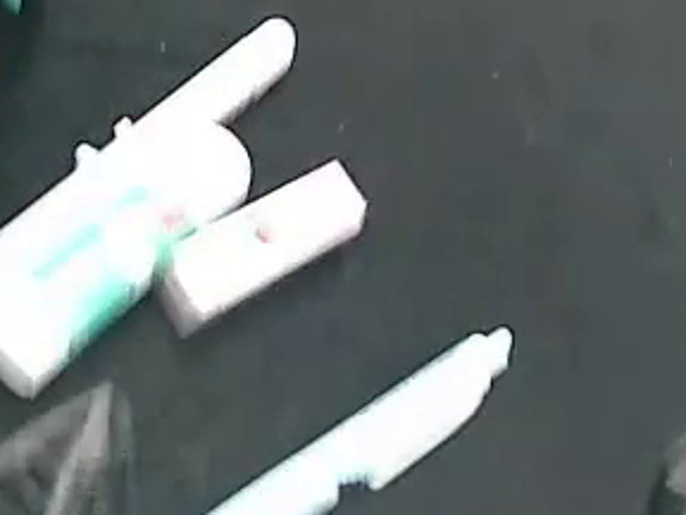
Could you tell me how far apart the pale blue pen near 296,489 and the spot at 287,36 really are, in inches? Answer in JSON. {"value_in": 5.1}
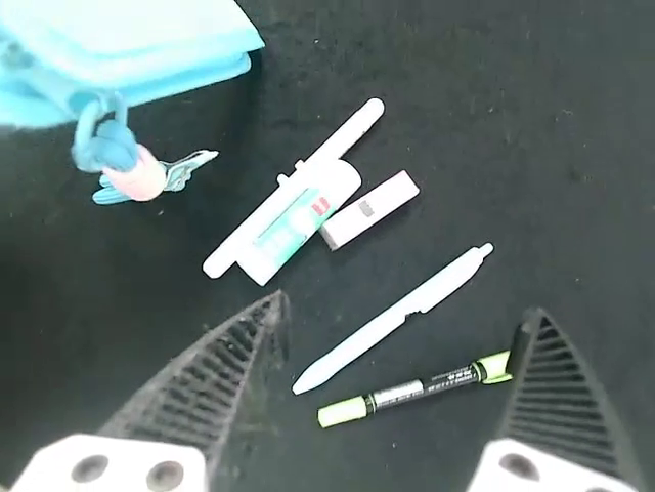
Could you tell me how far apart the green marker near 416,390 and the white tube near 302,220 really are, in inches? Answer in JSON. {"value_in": 4.5}
